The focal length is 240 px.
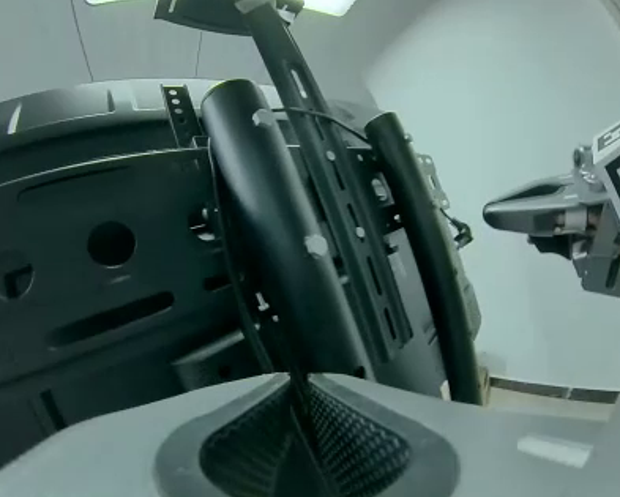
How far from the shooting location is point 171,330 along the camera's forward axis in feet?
0.44

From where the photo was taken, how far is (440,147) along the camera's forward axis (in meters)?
1.28

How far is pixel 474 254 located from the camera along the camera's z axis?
1.30m

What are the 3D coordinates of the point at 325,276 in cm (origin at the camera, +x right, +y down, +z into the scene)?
(1.0, 1.8, 14.8)

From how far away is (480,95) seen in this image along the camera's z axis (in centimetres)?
98.9

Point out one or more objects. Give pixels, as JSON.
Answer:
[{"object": "thin black wire", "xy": [330, 117]}]

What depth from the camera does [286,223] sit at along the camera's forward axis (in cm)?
14.5

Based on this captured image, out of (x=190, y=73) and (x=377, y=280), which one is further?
(x=190, y=73)

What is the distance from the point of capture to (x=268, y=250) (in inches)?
5.74

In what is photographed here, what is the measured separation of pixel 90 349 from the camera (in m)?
0.10

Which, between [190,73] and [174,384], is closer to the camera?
[174,384]

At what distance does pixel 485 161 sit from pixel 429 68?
62.1 cm

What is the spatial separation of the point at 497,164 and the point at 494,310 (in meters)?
0.84

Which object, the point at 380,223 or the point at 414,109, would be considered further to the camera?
the point at 414,109

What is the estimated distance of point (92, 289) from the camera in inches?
4.21

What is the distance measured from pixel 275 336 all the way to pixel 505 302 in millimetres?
1574

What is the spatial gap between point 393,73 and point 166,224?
1.76m

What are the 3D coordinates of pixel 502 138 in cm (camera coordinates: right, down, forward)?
(97.4, -56.5, 98.2)
